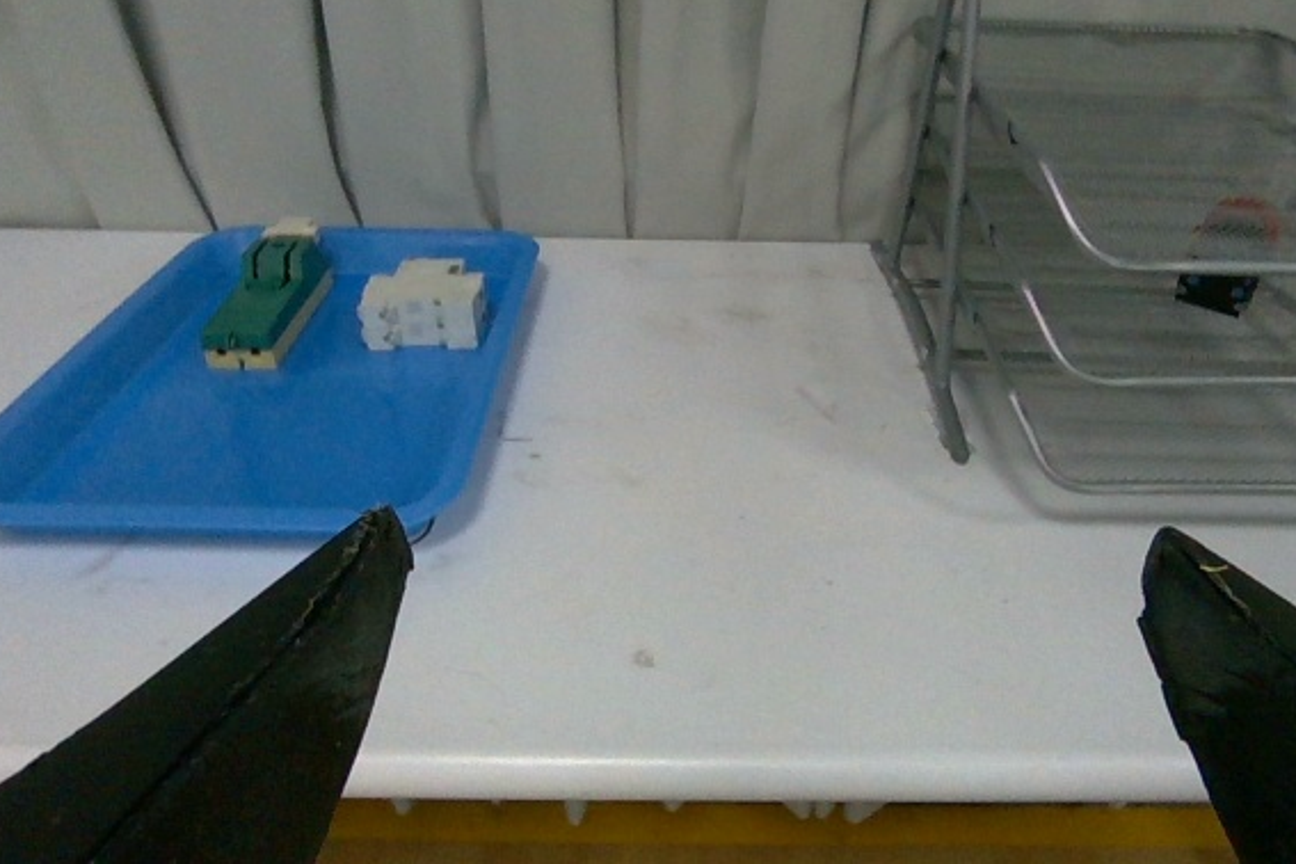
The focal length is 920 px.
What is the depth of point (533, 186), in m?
0.719
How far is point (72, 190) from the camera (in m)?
0.747
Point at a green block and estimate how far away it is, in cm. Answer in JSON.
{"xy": [264, 302], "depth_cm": 60.7}
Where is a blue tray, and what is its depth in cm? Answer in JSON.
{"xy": [222, 421], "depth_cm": 54.3}
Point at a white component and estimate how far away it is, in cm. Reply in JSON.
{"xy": [424, 307], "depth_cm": 60.3}
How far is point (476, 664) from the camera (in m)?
0.397
